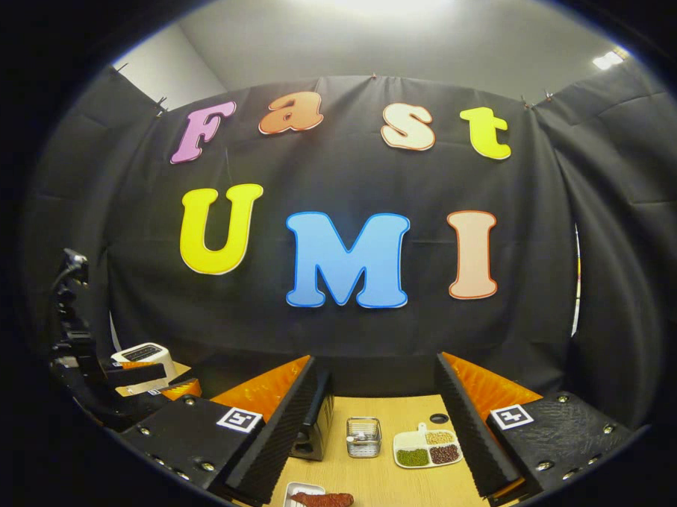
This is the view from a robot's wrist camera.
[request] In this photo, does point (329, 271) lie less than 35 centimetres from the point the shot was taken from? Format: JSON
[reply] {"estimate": false}
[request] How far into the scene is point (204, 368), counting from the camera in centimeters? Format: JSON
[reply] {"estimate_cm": 65.1}
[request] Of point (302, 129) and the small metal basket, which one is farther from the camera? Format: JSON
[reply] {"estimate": "point (302, 129)"}
